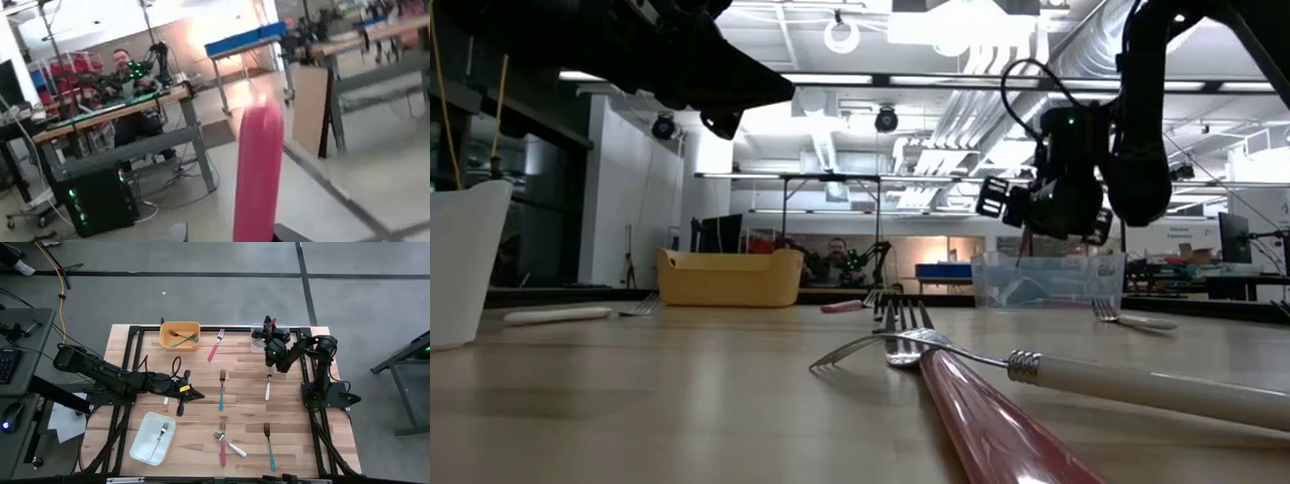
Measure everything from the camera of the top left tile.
Up/down (gripper camera) from the gripper's centerline to the pink-handled fork near (256, 212) ... up
the pink-handled fork near (256, 212) z distance from camera (cm) ... 9
